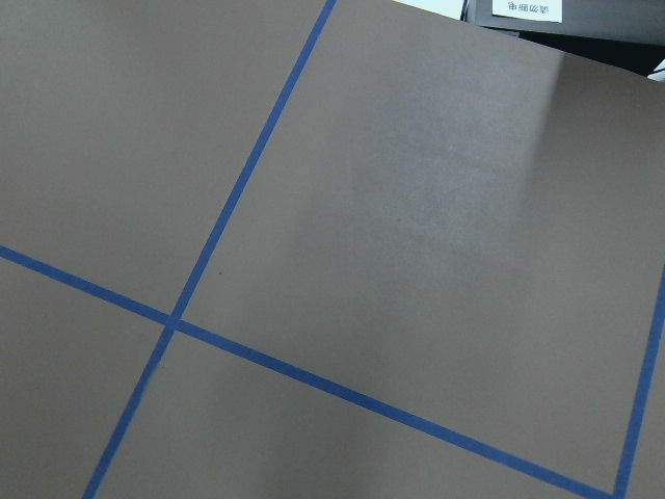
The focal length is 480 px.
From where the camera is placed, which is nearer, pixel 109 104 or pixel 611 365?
pixel 611 365

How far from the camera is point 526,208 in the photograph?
452 mm

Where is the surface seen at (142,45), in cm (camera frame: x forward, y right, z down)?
(50.8, -20.2, -21.5)

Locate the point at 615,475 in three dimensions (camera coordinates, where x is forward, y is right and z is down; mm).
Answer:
(388, 229, 185)

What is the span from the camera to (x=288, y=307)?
16.96 inches

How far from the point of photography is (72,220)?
45.7 centimetres

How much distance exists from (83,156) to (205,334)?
0.720 ft

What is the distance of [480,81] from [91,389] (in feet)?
1.535

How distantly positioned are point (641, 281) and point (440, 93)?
258 millimetres

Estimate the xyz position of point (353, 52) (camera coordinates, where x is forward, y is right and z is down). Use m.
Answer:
(0.501, 0.021, -0.204)

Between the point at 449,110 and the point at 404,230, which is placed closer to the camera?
the point at 404,230

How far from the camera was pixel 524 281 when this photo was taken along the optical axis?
1.421ft

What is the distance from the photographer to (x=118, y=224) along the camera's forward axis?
45.5 cm

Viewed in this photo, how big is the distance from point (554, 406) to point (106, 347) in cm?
38.9

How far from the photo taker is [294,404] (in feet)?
1.339

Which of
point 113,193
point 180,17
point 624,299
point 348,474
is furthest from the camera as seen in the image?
point 180,17

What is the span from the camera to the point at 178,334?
0.426 metres

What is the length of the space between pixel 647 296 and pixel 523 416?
0.157m

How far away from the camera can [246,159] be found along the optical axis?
18.53 inches

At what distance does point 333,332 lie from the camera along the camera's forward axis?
1.391ft

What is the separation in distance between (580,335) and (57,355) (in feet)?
1.507

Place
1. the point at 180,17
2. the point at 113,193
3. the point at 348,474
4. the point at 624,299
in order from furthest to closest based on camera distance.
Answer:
1. the point at 180,17
2. the point at 113,193
3. the point at 624,299
4. the point at 348,474
